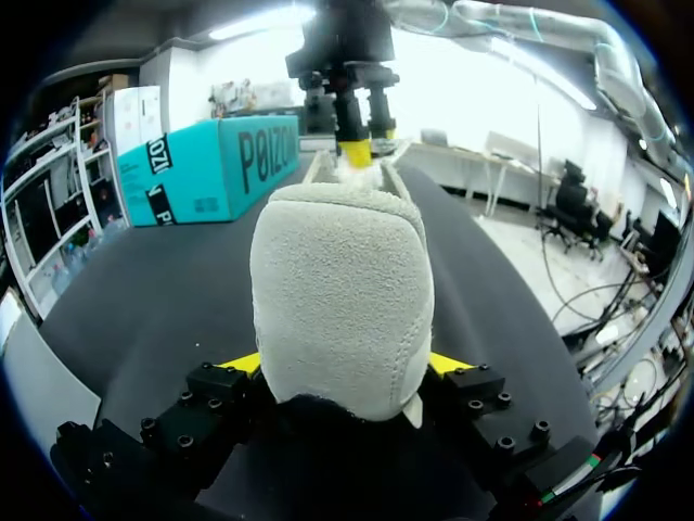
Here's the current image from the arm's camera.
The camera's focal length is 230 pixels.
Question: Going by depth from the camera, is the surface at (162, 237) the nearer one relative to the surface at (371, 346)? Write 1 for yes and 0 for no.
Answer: 0

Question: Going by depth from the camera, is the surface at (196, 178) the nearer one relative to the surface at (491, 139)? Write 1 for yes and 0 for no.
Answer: 1

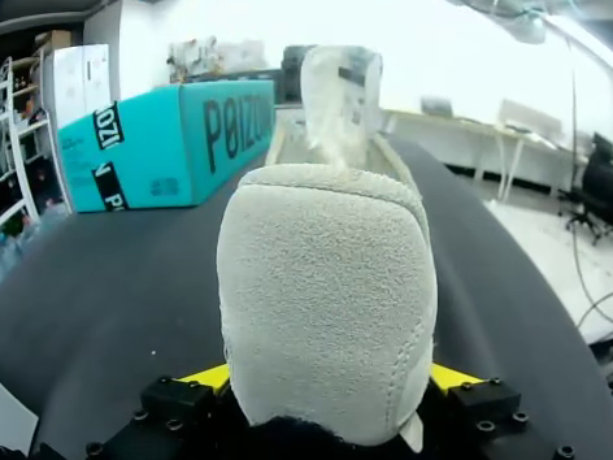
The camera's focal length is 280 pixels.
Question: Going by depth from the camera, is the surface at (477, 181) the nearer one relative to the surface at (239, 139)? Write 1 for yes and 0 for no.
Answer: 0

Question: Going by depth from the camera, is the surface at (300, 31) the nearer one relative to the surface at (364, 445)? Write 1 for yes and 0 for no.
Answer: 0

